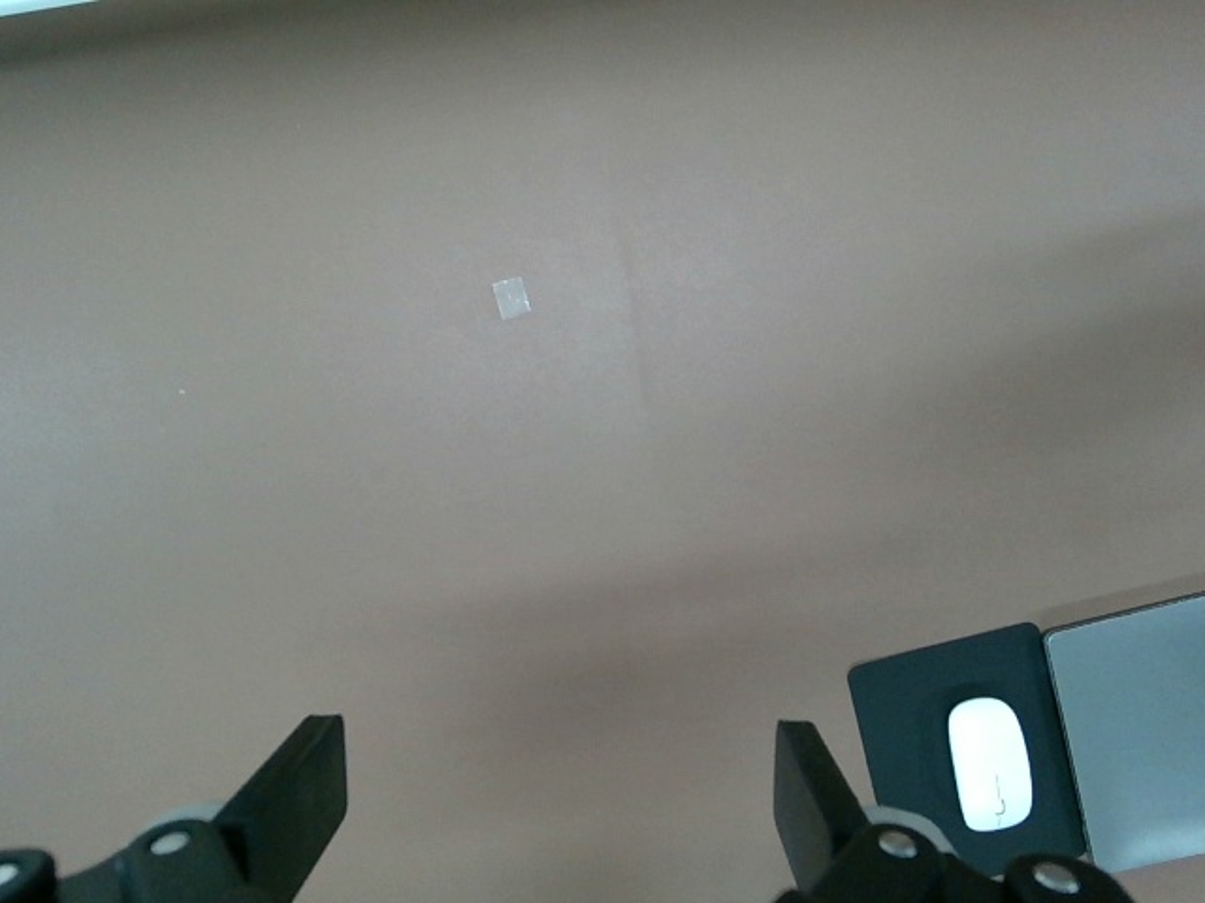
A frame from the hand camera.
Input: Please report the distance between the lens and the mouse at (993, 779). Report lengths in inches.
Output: 23.5 in
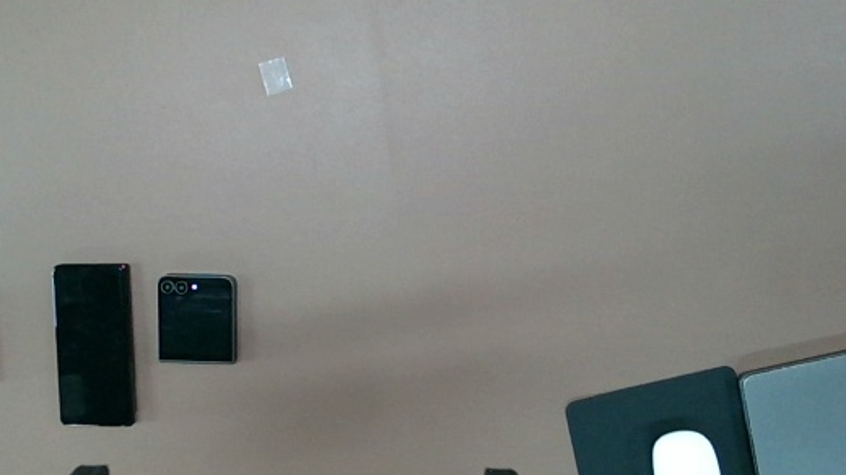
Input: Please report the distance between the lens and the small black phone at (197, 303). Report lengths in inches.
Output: 23.4 in
